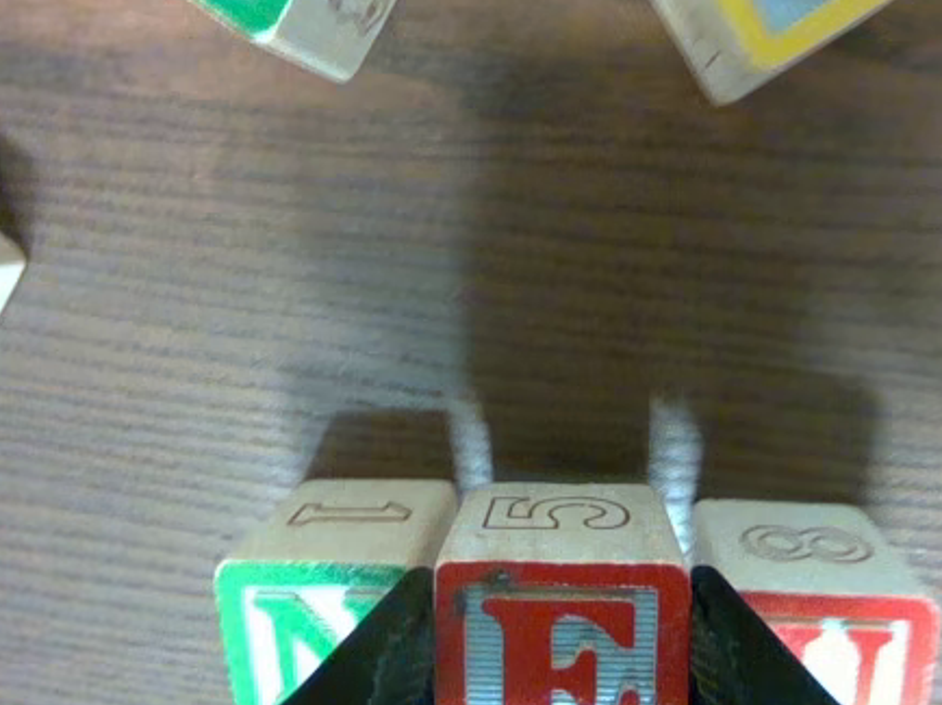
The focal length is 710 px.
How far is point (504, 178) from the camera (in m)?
0.115
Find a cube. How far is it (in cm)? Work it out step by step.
Pixel: (354, 530)
Endpoints: (226, 653), (413, 481)
Apparent size = √((413 - 226)² + (653 - 481)²) = 254 px
Real size ≈ 3.8 cm
Depth = focal length × real size / apparent size = 710 × 3.8 / 254 = 10.6 cm
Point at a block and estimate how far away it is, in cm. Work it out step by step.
Pixel: (561, 578)
Endpoints: (437, 617), (686, 617)
Apparent size = 686 - 437 = 249 px
Real size ≈ 2.9 cm
Depth = focal length × real size / apparent size = 710 × 2.9 / 249 = 8.3 cm
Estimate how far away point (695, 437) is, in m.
0.123
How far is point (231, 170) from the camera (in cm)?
11.8
